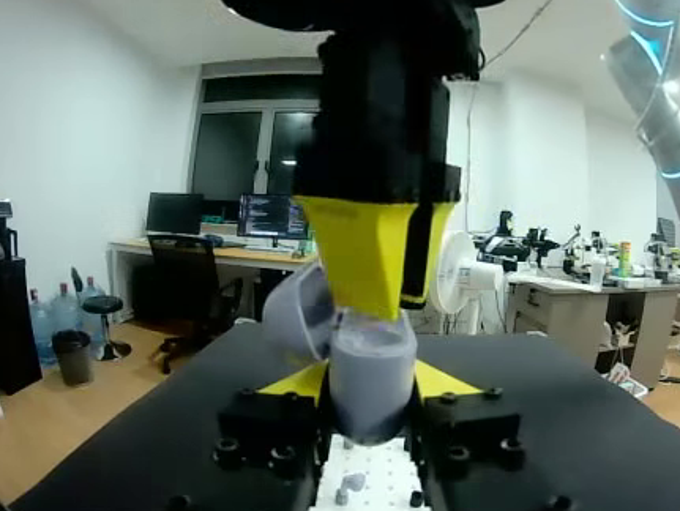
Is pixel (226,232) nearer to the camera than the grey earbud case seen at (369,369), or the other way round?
The grey earbud case seen at (369,369) is nearer.
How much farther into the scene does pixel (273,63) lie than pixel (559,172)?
0.43 meters farther.
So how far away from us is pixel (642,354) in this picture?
It's 1.19 meters away.
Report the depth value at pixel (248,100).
Depth: 2.95 meters.
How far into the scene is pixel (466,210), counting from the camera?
Estimated at 2.62 meters.
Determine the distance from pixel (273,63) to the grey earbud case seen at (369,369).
Somewhere around 3.32 meters.
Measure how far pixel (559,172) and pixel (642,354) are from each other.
Roughly 1.73 meters in a straight line.
